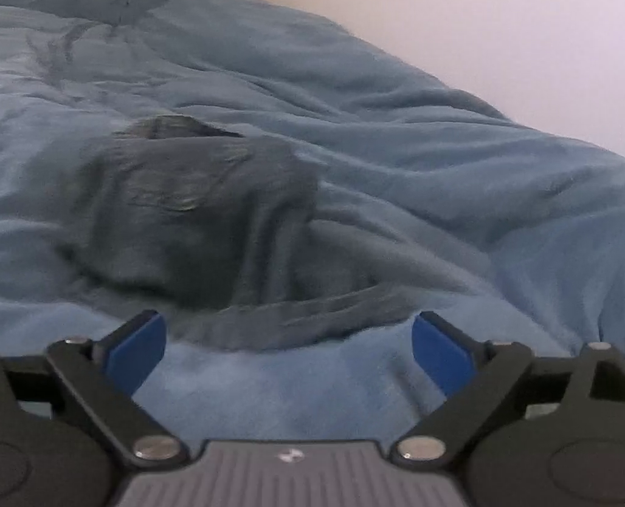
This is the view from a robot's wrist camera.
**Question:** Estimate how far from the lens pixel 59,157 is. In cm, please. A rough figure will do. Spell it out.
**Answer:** Thirty-eight centimetres

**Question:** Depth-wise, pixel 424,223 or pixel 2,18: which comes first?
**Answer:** Pixel 424,223

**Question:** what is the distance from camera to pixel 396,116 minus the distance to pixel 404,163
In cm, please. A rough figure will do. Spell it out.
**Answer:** Eleven centimetres

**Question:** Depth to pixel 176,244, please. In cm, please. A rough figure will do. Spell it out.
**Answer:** Thirty centimetres

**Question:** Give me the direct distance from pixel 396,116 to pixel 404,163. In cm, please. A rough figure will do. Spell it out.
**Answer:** Fifteen centimetres

